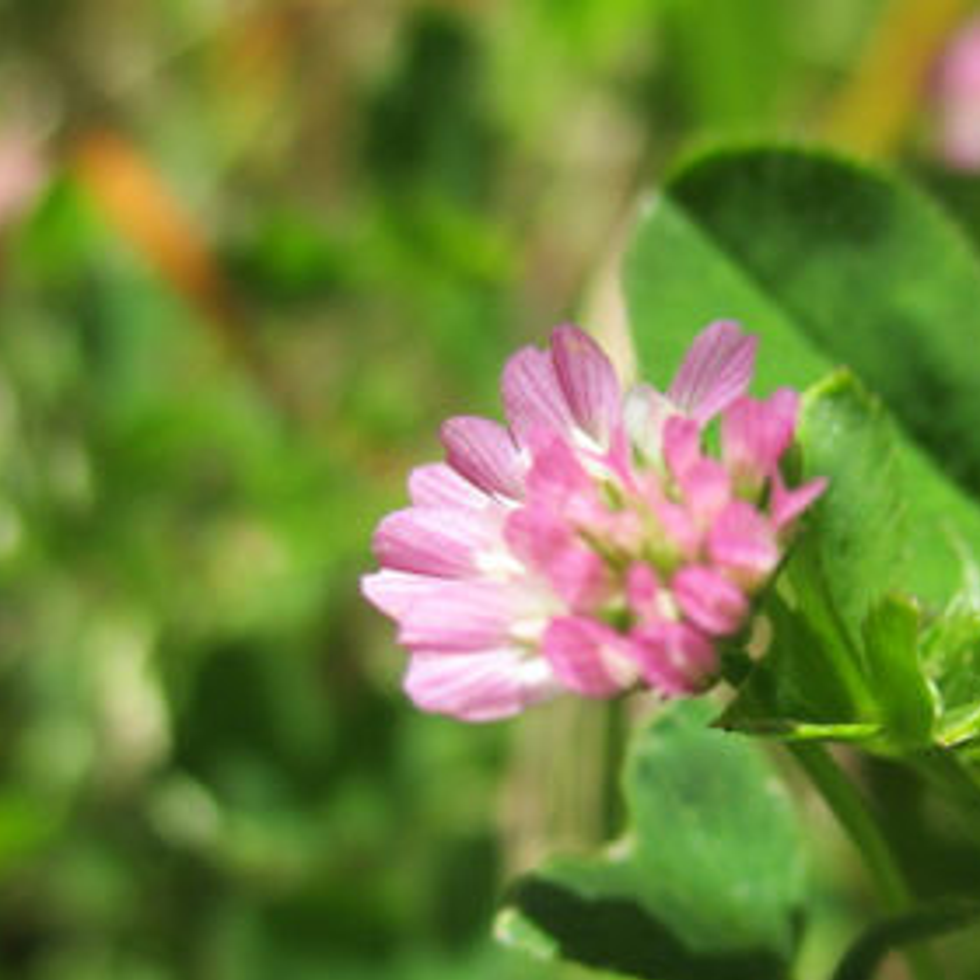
How far are the clover flower head at pixel (589, 530) and the pointed leaflet at pixel (859, 313) from each other? Report lengths in centimeters.
2 centimetres
Ignore everything else; how wide is the clover flower head at pixel (589, 530)? Report lengths in centimeters.
1 centimetre
